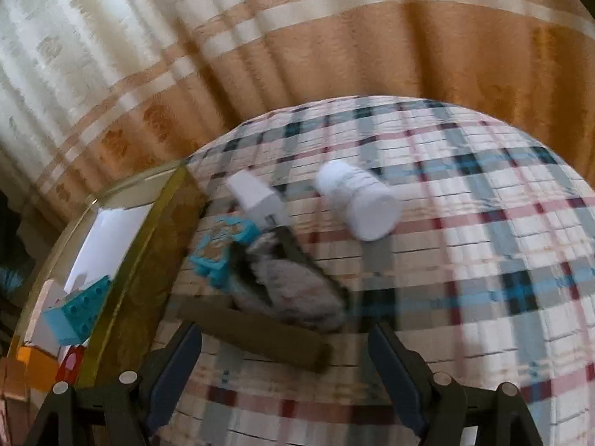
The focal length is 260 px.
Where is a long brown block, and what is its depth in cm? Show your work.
Pixel: (255, 336)
Edges: (249, 351), (260, 314)
Apparent size = √((260 − 249)² + (351 − 314)²) = 39 px
Physical size ≈ 1.9 cm
Distance = focal length × physical size ÷ apparent size = 260 × 1.9 ÷ 39 = 12.7 cm
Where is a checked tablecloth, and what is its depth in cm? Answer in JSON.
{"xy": [492, 302], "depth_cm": 9.9}
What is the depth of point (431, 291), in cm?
11.9
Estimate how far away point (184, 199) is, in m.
0.223
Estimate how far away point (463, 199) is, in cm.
14.0
